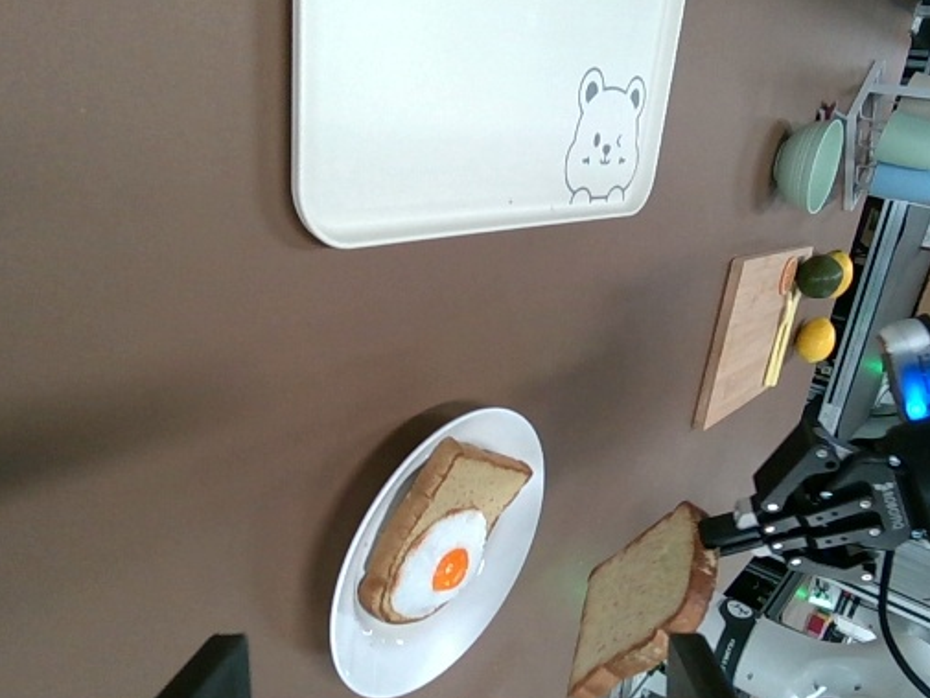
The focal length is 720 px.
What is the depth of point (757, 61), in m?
0.763
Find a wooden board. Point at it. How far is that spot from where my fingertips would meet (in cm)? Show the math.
Where the fingertips would meet: at (460, 650), depth ≈ 16.4 cm
Wooden board: at (750, 306), depth ≈ 96.8 cm
Ahead = object depth - fingertip depth = 96.8 - 16.4 = 80.4 cm
Right of the fingertips ≈ 34.4 cm
Down from the fingertips ≈ -16.3 cm
Distance = √(ahead² + right² + down²) = √(80.4² + 34.4² + (-16.3)²) = 89.0 cm
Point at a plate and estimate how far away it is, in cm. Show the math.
Location: (382, 658)
Edges: (365, 697), (508, 412)
Span in the image = √((508 - 365)² + (697 - 412)²) = 319 px
Physical span ≈ 22.0 cm
Depth = focal length × physical span / span in the image = 720 × 22.0 / 319 = 49.7 cm
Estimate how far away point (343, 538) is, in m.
0.464
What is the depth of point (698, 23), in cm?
63.3
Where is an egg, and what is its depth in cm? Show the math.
Location: (444, 560)
Edges: (395, 610), (486, 519)
Span in the image = √((486 - 395)² + (610 - 519)²) = 129 px
Physical span ≈ 9.2 cm
Depth = focal length × physical span / span in the image = 720 × 9.2 / 129 = 51.3 cm
